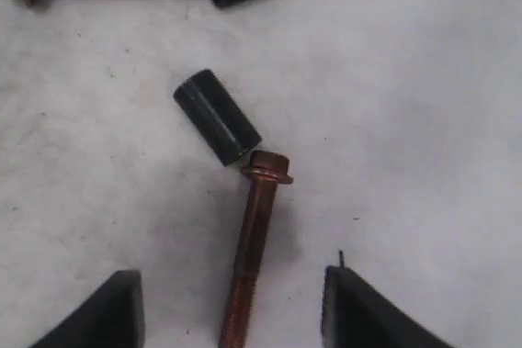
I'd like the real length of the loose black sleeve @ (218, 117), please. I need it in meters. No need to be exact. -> 0.03
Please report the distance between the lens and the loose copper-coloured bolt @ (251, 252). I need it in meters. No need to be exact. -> 0.16
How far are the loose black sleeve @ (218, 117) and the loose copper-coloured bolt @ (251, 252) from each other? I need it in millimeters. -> 51
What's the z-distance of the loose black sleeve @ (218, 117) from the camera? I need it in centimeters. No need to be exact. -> 16
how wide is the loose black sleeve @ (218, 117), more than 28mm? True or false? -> False.
